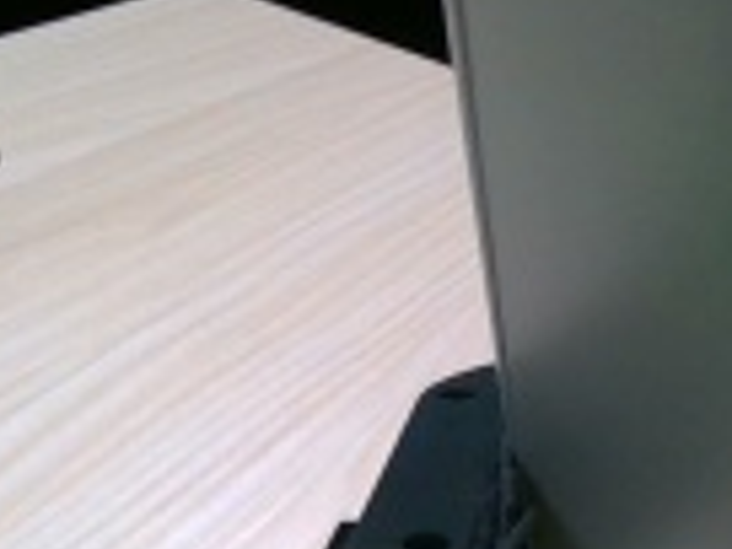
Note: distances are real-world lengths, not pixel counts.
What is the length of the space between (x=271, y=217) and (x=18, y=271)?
9.9 cm

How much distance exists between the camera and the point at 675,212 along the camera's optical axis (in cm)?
6.4

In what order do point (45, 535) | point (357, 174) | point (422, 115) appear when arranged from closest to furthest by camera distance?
point (45, 535) → point (357, 174) → point (422, 115)

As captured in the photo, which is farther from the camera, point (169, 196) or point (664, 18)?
point (169, 196)

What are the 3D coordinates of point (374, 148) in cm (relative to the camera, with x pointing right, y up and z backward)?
(0.7, 5.9, -57.1)

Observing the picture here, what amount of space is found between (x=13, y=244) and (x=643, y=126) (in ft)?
1.459

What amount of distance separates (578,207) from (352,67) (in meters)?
0.594

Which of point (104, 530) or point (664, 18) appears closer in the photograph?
point (664, 18)

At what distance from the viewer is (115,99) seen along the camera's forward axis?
1.958 feet

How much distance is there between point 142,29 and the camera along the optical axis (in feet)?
2.205

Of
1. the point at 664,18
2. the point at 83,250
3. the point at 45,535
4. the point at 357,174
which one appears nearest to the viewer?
the point at 664,18

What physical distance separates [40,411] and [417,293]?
0.144 meters

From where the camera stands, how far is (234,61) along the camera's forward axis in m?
0.645

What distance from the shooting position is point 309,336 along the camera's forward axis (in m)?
0.438

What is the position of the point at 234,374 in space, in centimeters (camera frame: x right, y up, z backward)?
(-4.3, -3.5, -41.7)

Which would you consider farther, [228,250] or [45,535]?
[228,250]

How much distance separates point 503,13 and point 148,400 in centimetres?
35.2

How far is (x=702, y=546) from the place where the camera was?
0.263 feet

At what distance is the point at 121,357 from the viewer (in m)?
0.423

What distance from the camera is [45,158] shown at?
1.784 ft

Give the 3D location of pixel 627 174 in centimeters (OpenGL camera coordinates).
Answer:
(1.4, 0.6, -6.5)

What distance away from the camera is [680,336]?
6.9 cm

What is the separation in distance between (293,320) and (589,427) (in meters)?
0.368
